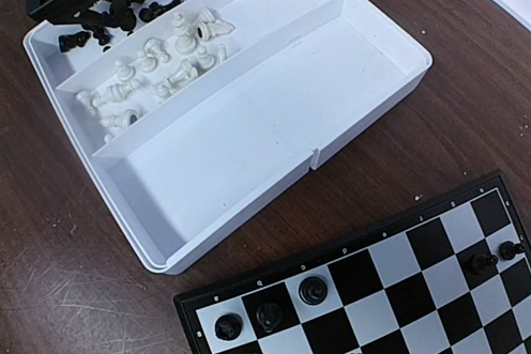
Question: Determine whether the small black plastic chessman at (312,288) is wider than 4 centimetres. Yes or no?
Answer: no

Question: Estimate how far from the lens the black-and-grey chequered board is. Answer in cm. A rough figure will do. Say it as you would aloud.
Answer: twenty-three centimetres

